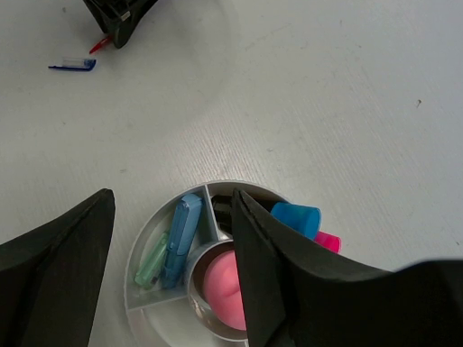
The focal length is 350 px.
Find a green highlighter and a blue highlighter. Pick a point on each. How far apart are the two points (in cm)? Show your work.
Green highlighter: at (147, 275), depth ≈ 27.5 cm
Blue highlighter: at (188, 212), depth ≈ 26.9 cm
Difference in the image plane ≈ 5.9 cm
Depth difference = 27.5 − 26.9 = 0.6 cm
Distance = √(difference in the image plane² + depth difference²) = √(5.9² + 0.6²) = 5.9 cm
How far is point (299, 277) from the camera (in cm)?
6.4
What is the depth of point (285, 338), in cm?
7.1
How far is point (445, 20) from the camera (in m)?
0.41
